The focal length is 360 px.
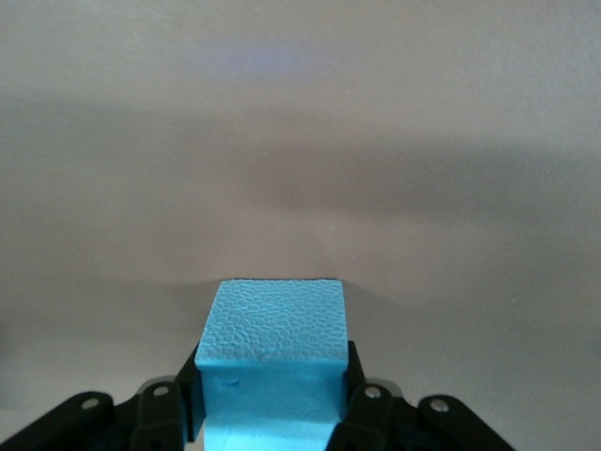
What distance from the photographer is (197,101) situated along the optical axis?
0.150 metres

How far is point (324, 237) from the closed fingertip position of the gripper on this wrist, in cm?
5.9

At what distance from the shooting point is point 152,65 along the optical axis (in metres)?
0.145

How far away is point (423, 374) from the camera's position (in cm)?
20.0

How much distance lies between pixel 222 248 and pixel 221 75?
77 millimetres

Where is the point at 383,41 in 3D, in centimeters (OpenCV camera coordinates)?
(3.2, -7.3, 14.2)

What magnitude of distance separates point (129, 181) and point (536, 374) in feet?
0.770

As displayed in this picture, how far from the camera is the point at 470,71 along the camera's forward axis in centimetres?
14.6

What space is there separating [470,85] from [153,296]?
0.574 ft

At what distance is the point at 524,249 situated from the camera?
0.174 metres

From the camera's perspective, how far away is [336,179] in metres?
0.162

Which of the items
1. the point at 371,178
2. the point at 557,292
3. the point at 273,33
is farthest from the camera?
the point at 557,292

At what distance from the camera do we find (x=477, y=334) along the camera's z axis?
191mm

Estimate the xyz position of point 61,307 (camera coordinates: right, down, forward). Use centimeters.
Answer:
(-12.4, 4.2, 18.6)

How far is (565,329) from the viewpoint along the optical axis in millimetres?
190

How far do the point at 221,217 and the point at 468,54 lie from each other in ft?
0.408

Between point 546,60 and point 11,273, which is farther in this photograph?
point 11,273

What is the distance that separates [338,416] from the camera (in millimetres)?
134

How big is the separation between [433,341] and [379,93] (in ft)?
0.424

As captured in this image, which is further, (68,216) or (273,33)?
(68,216)

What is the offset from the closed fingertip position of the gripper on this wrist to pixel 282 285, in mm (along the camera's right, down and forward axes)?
(1, -32, 11)

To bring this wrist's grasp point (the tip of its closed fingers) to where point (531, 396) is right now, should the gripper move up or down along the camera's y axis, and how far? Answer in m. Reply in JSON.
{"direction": "down", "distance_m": 0.037}

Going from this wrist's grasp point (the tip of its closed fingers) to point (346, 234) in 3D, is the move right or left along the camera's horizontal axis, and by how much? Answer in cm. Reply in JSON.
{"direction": "right", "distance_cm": 3.1}

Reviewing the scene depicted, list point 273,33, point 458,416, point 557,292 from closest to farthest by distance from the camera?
point 458,416 → point 273,33 → point 557,292

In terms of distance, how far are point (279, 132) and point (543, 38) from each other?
111 mm

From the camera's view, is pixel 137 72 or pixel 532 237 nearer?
pixel 137 72

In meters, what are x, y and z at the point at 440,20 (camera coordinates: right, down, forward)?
(0.053, -0.080, 0.139)
